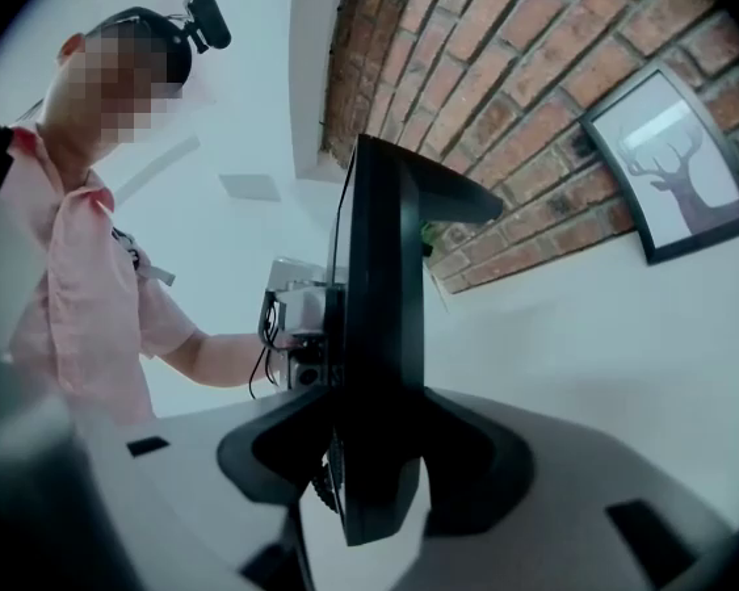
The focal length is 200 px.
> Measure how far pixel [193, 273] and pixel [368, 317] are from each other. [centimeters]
About 90.5 cm.
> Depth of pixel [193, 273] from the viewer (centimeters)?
About 63.7 cm.
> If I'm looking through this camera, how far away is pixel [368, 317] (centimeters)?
About 7.8 cm.
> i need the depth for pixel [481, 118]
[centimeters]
About 23.3 cm.
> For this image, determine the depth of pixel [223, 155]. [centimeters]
About 53.4 cm.
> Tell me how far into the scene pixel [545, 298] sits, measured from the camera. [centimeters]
About 27.4 cm.
